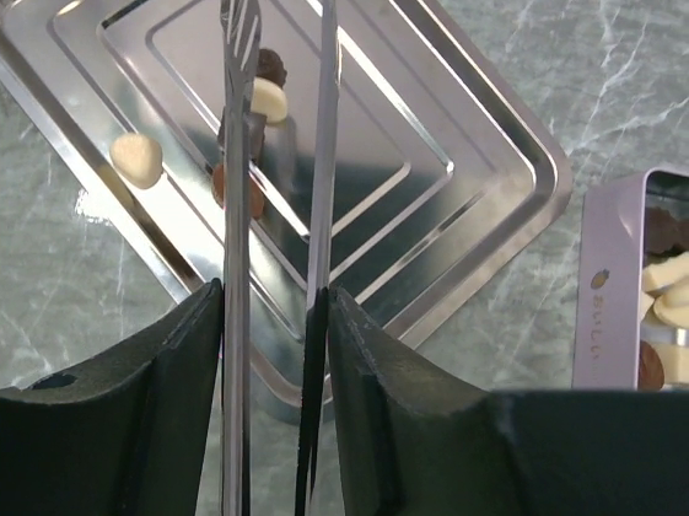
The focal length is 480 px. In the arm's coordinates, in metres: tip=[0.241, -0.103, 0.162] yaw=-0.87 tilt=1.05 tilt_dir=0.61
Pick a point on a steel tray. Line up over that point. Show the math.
Steel tray: at (97, 32)
Going straight down, the gripper lands at: (249, 306)
Gap right in the image ≈ -0.103 m
Gap up in the image ≈ 0.173 m
Image right, in the arm's axes = (cos(yaw), sin(yaw)) = (cos(-0.87), sin(-0.87)) = (0.645, -0.764)
Image up, in the arm's axes = (-sin(yaw), cos(yaw)) = (0.764, 0.645)
Move = gap right × image right + gap up × image up = -0.103 × (0.645, -0.764) + 0.173 × (0.764, 0.645) = (0.066, 0.190) m
New position = tip + move = (0.241, -0.103) + (0.066, 0.190) = (0.307, 0.087) m
Distance to move = √(0.066² + 0.190²) = 0.201 m
Already lined up (within 0.02 m)? 0.201 ≥ 0.02, so no
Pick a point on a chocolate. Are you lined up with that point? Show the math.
Chocolate: at (273, 70)
Going straight down, the gripper lands at: (249, 306)
Gap right in the image ≈ 0.010 m
Gap up in the image ≈ 0.145 m
Image right, in the arm's axes = (cos(yaw), sin(yaw)) = (cos(-0.87), sin(-0.87)) = (0.645, -0.764)
Image up, in the arm's axes = (-sin(yaw), cos(yaw)) = (0.764, 0.645)
Move = gap right × image right + gap up × image up = 0.010 × (0.645, -0.764) + 0.145 × (0.764, 0.645) = (0.117, 0.086) m
New position = tip + move = (0.241, -0.103) + (0.117, 0.086) = (0.358, -0.017) m
Distance to move = √(0.117² + 0.086²) = 0.145 m
Lined up (within 0.02 m)? 0.145 ≥ 0.02, so no
